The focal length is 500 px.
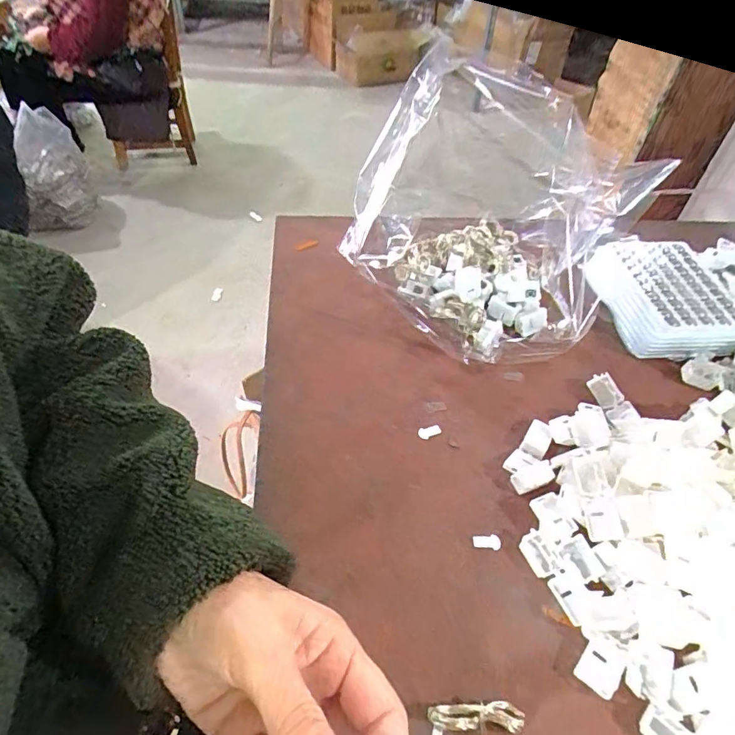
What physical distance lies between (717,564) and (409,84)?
38.2 centimetres

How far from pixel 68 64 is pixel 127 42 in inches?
8.30

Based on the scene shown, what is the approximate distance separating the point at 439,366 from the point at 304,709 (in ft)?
0.911

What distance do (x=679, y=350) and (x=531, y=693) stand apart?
0.319 meters

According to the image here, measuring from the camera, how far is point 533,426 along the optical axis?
0.377m

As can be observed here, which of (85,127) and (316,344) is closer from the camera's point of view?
(316,344)

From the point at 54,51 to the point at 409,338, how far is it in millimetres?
1939

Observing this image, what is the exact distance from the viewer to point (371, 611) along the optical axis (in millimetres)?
290

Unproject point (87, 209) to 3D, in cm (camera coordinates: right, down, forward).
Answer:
(-93.5, -52.9, 166.2)

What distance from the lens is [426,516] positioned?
331 mm

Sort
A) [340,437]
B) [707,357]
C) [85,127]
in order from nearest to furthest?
[340,437] → [707,357] → [85,127]

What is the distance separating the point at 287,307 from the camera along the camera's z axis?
0.457m

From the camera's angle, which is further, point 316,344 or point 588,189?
point 316,344

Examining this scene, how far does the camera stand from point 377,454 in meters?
0.361

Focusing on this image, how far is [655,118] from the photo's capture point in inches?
39.56

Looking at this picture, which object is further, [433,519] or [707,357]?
[707,357]

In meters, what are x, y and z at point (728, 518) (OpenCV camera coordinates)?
(0.217, 0.091, 0.299)

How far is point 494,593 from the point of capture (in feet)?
0.987

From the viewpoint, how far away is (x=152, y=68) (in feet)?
5.599

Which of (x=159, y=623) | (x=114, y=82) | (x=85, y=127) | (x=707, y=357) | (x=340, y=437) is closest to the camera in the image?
(x=159, y=623)

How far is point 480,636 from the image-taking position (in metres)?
0.283

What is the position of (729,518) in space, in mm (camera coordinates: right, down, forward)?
(218, 91, 300)

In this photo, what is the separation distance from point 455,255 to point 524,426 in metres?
0.174
